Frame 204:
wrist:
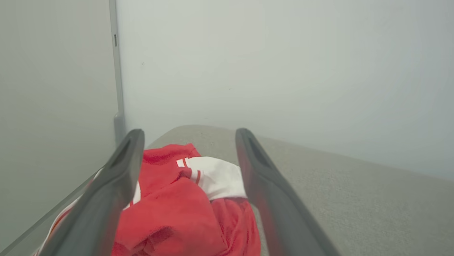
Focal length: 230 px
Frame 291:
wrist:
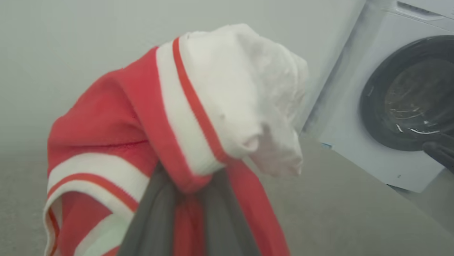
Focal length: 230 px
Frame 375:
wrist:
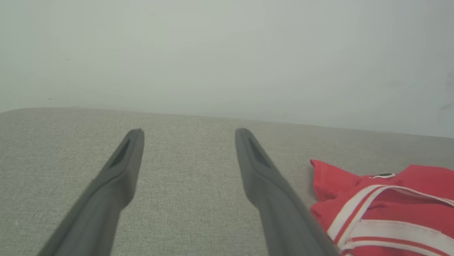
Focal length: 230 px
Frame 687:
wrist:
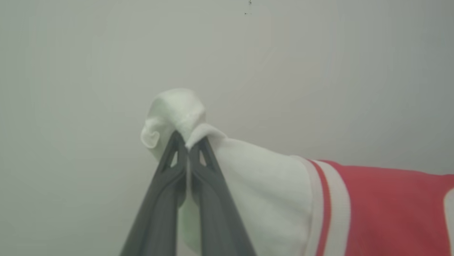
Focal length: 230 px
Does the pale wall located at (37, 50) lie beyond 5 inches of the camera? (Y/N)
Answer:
Y
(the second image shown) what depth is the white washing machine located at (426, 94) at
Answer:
38.0 inches
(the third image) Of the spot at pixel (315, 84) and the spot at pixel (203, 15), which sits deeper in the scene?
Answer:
the spot at pixel (315, 84)
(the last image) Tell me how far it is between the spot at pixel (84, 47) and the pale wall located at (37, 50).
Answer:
2.4 inches
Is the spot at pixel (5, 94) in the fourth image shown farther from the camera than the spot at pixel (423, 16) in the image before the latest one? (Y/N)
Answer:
N
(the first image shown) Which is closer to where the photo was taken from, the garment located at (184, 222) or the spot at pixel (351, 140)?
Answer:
the garment located at (184, 222)
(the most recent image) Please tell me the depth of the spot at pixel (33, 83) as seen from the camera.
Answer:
10.9 inches
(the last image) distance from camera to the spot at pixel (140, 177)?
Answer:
13.4 inches
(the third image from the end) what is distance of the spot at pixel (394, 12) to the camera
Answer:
31.6 inches
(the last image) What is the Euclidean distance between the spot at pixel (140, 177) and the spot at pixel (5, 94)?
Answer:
8.6 inches
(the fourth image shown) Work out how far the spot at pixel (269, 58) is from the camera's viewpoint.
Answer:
13.5 inches
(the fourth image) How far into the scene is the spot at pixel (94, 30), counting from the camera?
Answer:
11.0 inches
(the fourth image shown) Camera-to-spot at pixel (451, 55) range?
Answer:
16.7 inches
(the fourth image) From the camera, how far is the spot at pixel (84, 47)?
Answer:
11.0 inches
